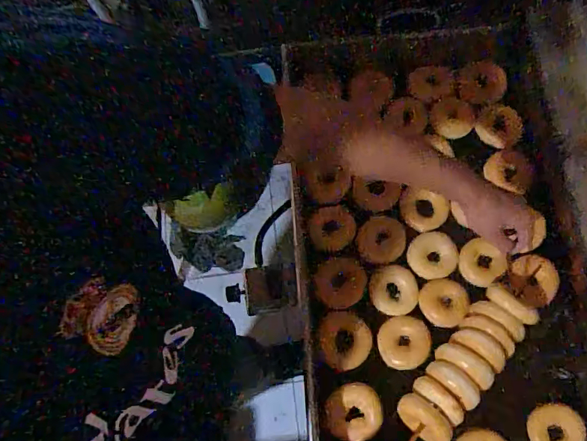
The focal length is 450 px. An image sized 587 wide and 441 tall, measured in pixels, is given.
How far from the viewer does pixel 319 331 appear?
0.801 m

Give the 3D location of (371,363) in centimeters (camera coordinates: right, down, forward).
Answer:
(13.9, 25.0, 77.2)

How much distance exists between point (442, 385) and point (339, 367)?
0.188 meters

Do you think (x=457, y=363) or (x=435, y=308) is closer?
(x=457, y=363)

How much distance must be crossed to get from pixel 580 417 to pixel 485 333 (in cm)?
20.6

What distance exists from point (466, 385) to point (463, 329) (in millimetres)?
93

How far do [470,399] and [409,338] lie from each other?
5.81 inches

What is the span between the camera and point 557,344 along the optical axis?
0.737 m

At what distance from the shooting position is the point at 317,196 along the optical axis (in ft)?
2.696

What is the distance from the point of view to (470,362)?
66.9 cm

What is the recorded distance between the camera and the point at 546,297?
75.5cm

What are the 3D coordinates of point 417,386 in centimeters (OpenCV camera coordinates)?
(19.2, 25.5, 67.0)

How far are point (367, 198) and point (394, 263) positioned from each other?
0.131 metres

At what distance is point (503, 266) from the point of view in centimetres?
78.1

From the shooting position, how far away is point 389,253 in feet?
2.689

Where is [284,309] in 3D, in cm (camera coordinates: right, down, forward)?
(-1.2, 16.1, 81.4)

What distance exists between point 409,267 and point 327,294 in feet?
0.523

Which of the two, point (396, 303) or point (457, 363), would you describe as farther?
point (396, 303)

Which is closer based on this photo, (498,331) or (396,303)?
(498,331)

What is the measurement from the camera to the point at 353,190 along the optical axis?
82.6 cm

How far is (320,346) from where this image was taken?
795mm
